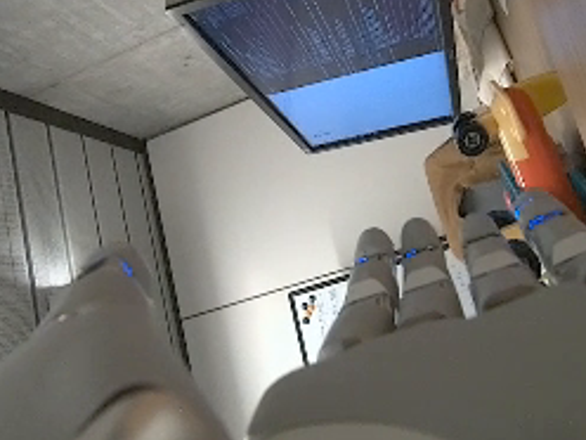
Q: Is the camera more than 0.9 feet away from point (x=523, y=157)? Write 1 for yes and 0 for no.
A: 1
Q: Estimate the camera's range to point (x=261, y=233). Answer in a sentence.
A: The camera is 8.2 feet from point (x=261, y=233).
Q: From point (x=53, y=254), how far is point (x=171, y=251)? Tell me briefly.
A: 2.4 feet
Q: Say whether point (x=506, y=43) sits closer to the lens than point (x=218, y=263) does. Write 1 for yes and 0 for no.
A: 1
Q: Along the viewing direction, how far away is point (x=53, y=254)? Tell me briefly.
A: Depth: 6.4 feet.
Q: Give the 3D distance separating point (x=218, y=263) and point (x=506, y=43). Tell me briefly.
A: Straight line: 6.0 feet.
